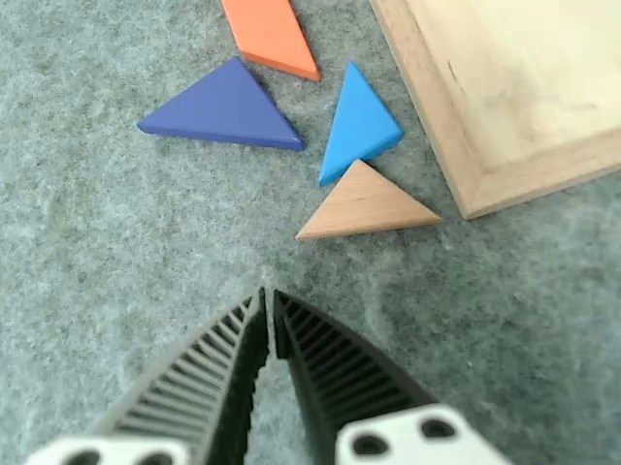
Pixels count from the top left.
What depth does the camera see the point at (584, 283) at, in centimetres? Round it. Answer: About 14cm.
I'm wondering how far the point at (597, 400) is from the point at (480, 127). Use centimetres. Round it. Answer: About 9cm, straight-line.
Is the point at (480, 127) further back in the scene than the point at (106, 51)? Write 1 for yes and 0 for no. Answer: 0
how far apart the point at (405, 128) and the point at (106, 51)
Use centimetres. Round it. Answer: Around 13cm.
